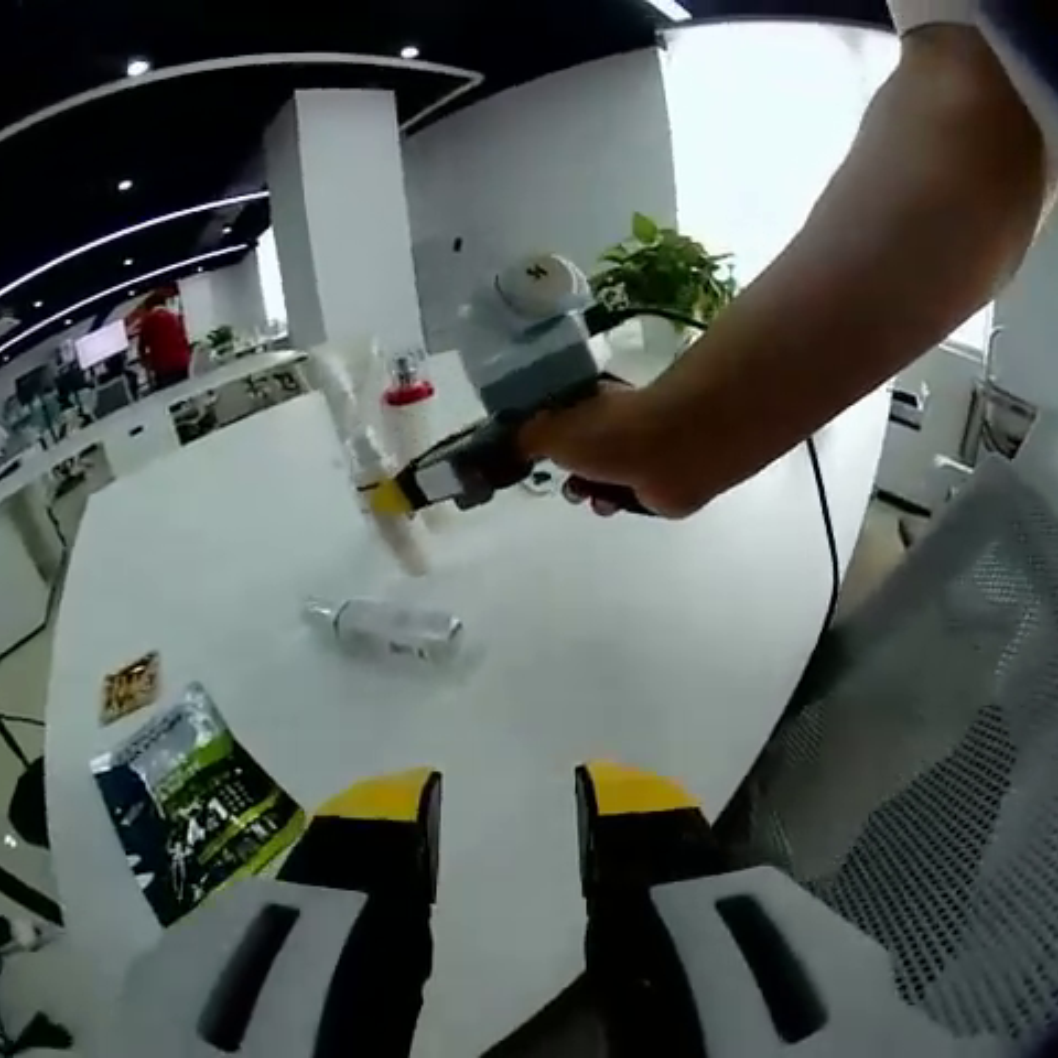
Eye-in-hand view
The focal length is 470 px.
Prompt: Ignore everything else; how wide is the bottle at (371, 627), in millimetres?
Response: 35 mm.

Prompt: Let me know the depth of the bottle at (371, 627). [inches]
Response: 11.3 in.

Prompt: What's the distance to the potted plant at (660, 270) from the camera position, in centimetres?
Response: 92.6 cm.

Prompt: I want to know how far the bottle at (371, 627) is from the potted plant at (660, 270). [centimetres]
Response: 108.4 cm.

